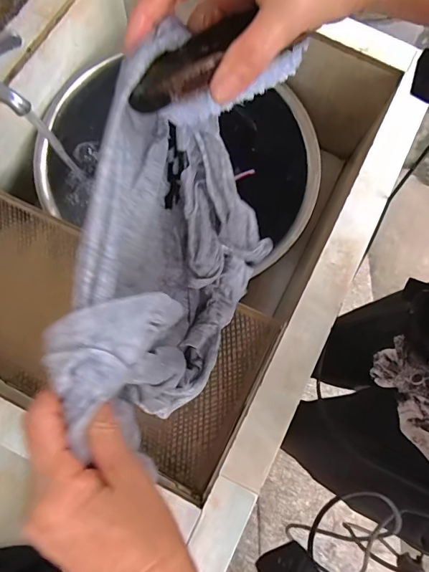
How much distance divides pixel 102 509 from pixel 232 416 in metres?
0.260

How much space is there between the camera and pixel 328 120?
0.676 meters

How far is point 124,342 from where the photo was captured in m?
0.243

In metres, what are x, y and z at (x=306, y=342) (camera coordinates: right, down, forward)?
(0.101, 0.062, 0.442)

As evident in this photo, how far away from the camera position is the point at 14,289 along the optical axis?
1.738 feet

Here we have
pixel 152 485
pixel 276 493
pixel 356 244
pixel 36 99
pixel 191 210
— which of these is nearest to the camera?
pixel 152 485

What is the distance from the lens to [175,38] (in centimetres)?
24.8

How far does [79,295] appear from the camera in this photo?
0.784ft

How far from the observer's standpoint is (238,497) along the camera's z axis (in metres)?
0.402

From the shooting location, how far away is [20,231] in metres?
0.545

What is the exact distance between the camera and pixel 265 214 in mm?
672

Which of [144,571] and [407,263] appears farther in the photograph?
[407,263]

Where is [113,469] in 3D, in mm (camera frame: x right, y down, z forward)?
(-55, 100, 219)

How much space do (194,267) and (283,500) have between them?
1.027 metres

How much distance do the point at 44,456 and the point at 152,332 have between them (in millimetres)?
96

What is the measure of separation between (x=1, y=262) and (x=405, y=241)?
1.202 m

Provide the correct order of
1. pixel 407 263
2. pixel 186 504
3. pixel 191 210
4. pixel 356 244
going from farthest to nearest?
pixel 407 263 → pixel 356 244 → pixel 186 504 → pixel 191 210

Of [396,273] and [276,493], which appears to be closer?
[276,493]

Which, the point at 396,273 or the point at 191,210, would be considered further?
the point at 396,273

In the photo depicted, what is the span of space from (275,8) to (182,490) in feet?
1.399

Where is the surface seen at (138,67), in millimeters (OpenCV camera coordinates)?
(-45, -128, 236)

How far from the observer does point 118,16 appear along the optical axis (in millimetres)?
667

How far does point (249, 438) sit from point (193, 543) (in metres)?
0.111
